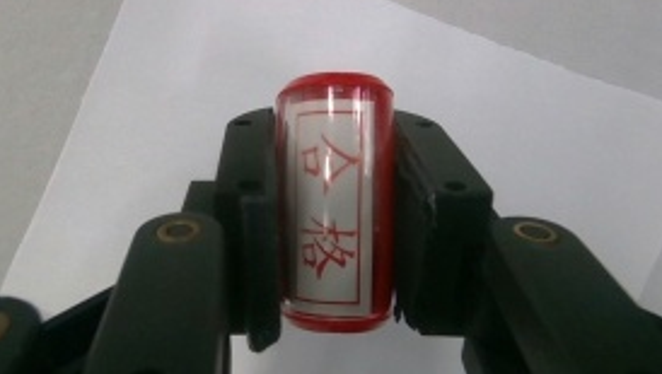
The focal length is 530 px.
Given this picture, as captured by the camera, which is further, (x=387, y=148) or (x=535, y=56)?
(x=535, y=56)

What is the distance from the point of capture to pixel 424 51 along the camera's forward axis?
0.452 feet

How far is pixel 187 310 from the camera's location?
6.2 centimetres

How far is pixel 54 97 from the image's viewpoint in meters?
0.132

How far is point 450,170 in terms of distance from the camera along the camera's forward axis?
0.296 feet

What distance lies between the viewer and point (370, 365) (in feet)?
0.431

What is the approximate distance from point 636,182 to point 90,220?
0.457ft

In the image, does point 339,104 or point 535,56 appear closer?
point 339,104

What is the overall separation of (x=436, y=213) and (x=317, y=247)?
2.4 cm

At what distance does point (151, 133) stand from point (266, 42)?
38 mm

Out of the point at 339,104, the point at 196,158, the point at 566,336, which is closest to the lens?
the point at 566,336

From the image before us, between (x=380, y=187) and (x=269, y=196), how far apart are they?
0.024 m

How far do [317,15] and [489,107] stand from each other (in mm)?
50

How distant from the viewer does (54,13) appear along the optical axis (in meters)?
0.134

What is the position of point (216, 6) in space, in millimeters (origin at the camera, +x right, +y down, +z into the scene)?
(-30, -46, 134)

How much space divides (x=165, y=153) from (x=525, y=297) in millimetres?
95

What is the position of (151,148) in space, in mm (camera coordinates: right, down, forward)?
(-46, -10, 131)

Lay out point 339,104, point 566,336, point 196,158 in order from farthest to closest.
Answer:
point 196,158 > point 339,104 > point 566,336

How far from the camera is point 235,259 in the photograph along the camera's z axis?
0.281 feet

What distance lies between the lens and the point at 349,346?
0.131 meters

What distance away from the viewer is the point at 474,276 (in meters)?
0.087

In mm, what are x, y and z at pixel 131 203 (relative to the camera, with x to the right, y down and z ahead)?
(-51, 4, 130)
